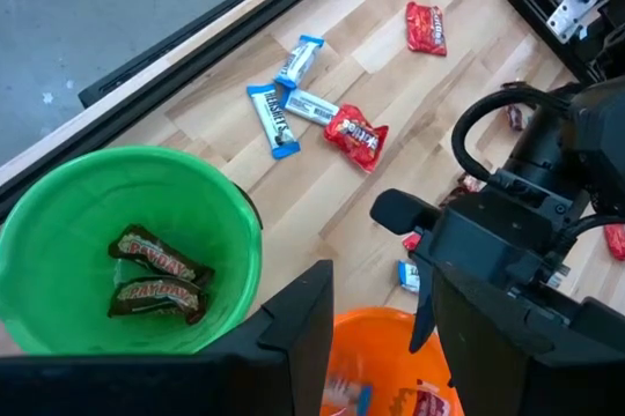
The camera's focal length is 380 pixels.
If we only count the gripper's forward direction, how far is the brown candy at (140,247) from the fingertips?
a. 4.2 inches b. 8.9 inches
b

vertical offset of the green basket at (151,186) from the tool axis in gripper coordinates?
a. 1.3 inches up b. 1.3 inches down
b

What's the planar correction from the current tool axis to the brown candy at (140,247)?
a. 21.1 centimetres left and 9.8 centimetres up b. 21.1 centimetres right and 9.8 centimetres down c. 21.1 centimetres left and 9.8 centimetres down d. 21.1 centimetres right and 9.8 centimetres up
c

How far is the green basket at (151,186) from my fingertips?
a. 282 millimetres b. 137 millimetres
a

